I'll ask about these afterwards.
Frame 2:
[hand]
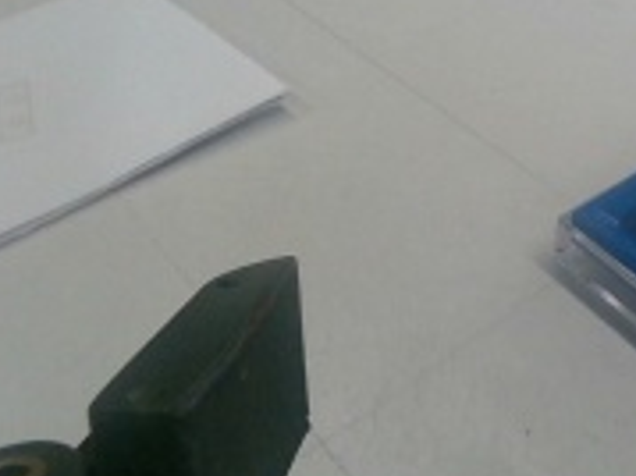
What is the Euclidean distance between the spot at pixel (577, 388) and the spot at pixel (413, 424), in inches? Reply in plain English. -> Approximately 1.4 in.
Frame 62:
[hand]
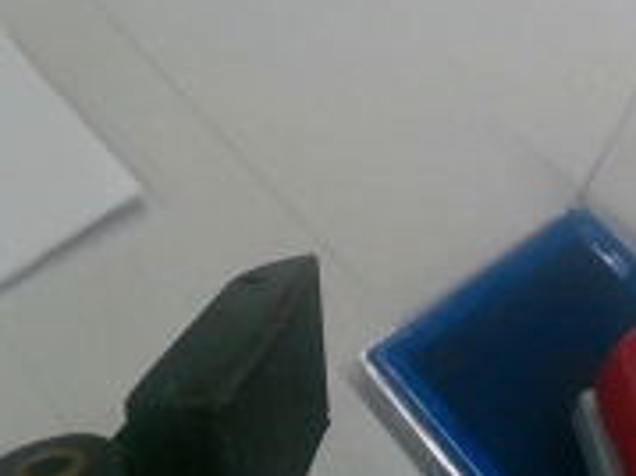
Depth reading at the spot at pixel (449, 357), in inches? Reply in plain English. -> Roughly 8.4 in.
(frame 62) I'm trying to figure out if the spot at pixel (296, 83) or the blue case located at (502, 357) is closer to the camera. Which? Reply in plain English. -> The nearer one is the blue case located at (502, 357).
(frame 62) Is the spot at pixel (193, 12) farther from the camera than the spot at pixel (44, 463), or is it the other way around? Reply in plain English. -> The spot at pixel (193, 12), I'd say.
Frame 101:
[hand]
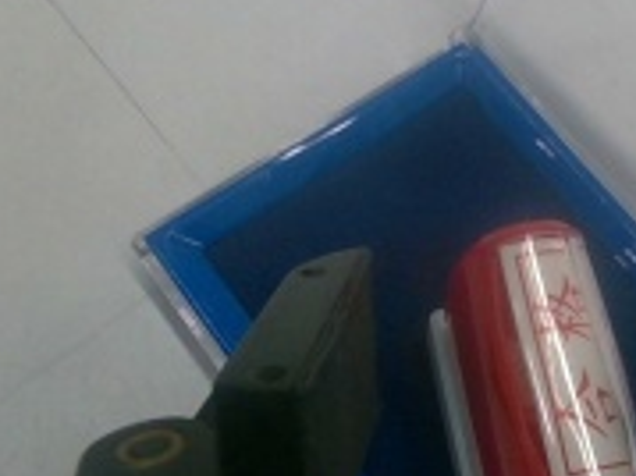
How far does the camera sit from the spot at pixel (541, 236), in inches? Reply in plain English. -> It's 4.8 in away.
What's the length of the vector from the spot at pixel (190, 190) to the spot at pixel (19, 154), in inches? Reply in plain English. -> Around 1.5 in.
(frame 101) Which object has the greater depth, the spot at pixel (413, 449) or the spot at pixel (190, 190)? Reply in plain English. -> It would be the spot at pixel (190, 190).
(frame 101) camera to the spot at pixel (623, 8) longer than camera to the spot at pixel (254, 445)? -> Yes
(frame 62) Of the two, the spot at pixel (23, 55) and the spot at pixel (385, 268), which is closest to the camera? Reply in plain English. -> The spot at pixel (385, 268) sits closer.
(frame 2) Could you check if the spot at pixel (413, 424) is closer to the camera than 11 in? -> Yes
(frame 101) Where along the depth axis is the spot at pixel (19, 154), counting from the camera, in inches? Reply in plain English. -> 7.6 in, roughly.
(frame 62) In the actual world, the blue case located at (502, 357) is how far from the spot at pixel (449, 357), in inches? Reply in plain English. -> I get 0.6 in.
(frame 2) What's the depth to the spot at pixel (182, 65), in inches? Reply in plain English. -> Close to 10.3 in.
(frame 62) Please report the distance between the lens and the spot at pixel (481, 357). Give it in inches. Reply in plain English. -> I'd estimate 8.3 in.
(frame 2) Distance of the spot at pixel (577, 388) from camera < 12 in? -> Yes
